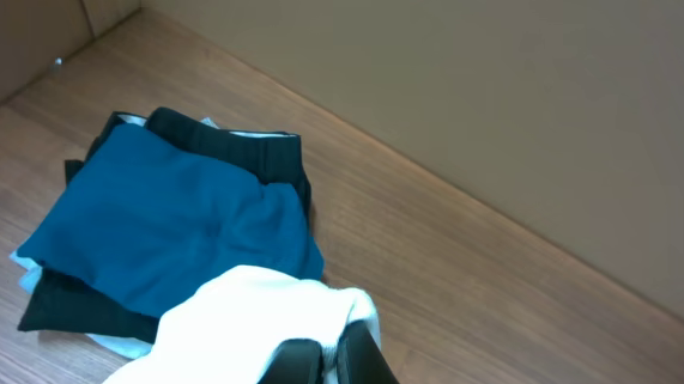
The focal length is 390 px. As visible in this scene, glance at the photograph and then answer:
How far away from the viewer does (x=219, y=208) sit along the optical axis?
41.0 centimetres

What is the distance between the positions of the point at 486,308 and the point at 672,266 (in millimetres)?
292

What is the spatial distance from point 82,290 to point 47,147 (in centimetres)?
23.3

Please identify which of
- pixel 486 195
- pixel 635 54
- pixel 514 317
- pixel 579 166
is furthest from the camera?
pixel 486 195

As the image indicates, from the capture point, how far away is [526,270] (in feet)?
2.033

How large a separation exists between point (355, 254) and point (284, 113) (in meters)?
0.257

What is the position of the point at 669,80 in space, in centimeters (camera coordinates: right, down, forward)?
(33.6, -11.4, 40.0)

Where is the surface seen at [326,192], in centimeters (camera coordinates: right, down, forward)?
(-2.4, 0.0, 58.5)

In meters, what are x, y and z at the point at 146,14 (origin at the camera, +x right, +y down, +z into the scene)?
(-0.334, -0.303, 0.648)

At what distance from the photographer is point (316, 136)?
0.628m

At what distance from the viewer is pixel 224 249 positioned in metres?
0.407

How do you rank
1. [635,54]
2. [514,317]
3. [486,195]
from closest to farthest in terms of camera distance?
[635,54]
[514,317]
[486,195]

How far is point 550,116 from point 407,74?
7.45 inches

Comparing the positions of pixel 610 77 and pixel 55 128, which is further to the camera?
pixel 55 128

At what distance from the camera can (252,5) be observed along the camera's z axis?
0.565 meters

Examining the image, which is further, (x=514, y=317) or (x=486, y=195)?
(x=486, y=195)

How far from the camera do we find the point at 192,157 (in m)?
0.432

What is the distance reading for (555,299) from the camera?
0.609 metres

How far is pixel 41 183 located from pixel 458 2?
0.546 metres

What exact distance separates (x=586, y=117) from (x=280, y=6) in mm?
425

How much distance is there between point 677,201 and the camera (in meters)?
0.500

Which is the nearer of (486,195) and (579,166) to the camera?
(579,166)

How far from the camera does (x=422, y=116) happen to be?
58.0 centimetres
